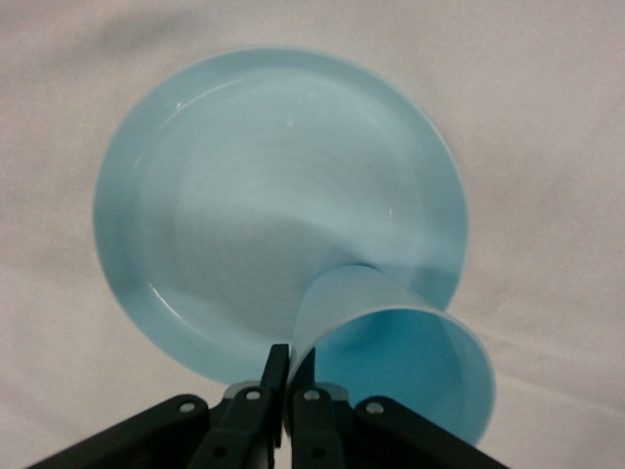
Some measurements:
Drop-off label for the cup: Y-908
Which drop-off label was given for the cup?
Y-908

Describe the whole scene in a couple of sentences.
A round, light blue plate lies on a pale, slightly wrinkled cloth. A matching blue cup is at its lower right edge, with its rim between the black jaws of a gripper coming in from the bottom. There's no food on the plate.

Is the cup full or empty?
Looks empty

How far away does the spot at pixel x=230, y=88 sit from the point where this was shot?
17.5 cm

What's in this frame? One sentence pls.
A black gripper is holding a light blue cup by its rim over a light blue plate on a pale cloth.

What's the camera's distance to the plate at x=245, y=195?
19.4 cm

